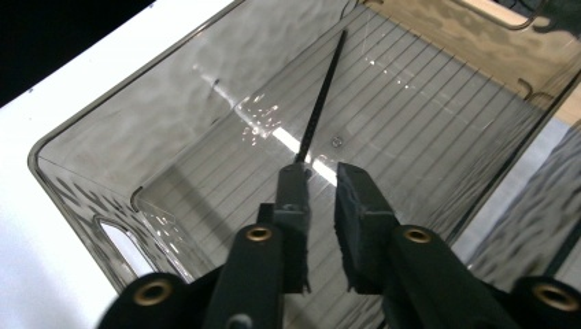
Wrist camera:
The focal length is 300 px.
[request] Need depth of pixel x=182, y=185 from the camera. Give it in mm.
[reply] 205
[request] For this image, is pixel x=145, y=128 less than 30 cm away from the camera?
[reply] Yep
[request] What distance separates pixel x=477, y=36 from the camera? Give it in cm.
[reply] 21.2
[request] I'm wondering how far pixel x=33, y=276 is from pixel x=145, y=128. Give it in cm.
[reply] 12.6
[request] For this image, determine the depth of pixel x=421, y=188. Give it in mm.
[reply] 189
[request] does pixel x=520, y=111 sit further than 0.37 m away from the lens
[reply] Nope
